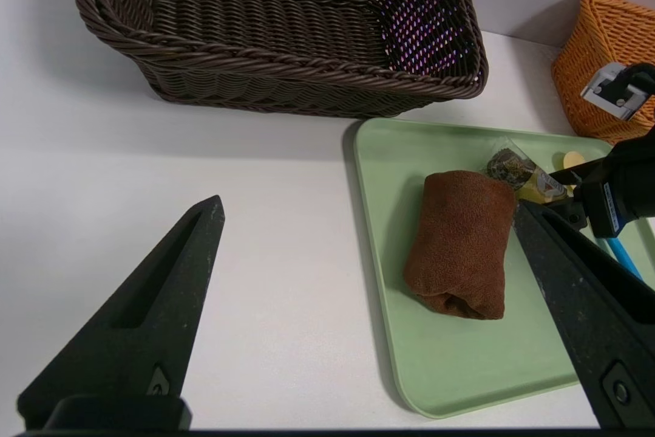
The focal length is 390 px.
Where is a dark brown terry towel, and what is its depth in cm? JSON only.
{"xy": [454, 268], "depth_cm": 29.6}
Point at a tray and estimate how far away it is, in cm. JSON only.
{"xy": [470, 364], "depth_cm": 33.2}
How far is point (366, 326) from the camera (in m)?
0.314
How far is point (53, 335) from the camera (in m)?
0.241
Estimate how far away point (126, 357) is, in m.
0.067
